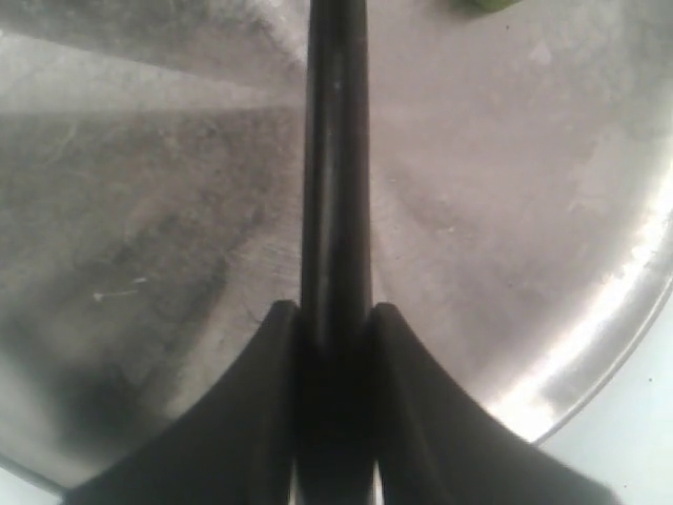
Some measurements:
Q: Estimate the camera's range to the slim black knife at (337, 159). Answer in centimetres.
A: 11.1
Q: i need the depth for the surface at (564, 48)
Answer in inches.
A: 6.7
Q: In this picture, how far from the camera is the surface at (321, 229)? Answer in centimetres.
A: 10.9
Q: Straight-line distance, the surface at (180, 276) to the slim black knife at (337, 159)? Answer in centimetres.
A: 6.4
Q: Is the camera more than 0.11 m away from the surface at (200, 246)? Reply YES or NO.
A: YES.
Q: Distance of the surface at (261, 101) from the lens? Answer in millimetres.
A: 149
